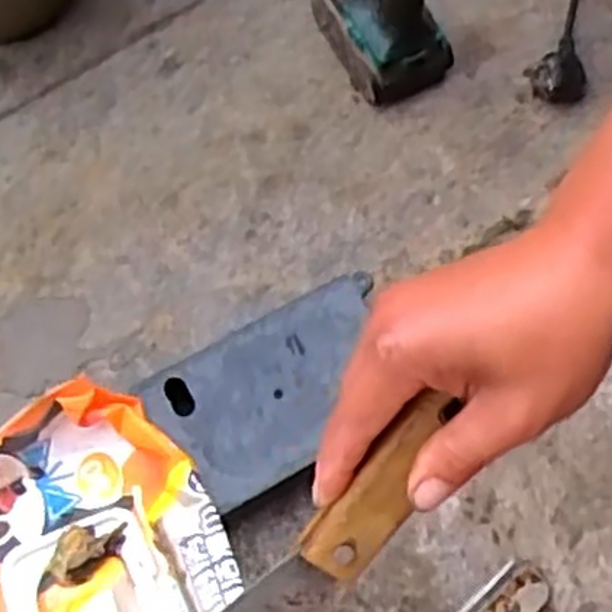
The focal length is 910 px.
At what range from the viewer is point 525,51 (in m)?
0.726

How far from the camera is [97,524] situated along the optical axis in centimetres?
43.0

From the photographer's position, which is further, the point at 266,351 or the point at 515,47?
the point at 515,47

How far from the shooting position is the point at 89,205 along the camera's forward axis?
0.681 meters

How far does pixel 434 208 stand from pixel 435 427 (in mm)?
371

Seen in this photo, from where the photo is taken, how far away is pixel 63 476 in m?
0.449

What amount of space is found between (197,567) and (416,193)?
1.215 ft

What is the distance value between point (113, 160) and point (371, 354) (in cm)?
43.6

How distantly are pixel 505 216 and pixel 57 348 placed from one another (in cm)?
33.6

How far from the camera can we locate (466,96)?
71.4 centimetres

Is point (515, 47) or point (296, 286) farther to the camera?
point (515, 47)

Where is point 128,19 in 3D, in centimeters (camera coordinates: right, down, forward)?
(-14.6, -23.6, 74.8)

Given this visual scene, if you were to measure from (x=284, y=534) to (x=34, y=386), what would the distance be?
0.203m

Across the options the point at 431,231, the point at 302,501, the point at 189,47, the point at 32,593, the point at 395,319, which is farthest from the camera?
the point at 189,47

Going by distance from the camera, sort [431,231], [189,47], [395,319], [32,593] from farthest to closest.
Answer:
[189,47] > [431,231] > [32,593] > [395,319]

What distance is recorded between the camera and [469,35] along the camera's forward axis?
28.85 inches

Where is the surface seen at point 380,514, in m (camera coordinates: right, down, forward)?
(0.027, 0.076, 0.335)

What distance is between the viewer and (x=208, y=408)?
587 mm

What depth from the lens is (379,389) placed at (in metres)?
0.305

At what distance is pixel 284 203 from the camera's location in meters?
0.682

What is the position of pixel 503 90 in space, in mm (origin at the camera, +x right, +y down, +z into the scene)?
(157, -171, 712)

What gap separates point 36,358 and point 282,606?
0.351m

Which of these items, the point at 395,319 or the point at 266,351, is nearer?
the point at 395,319
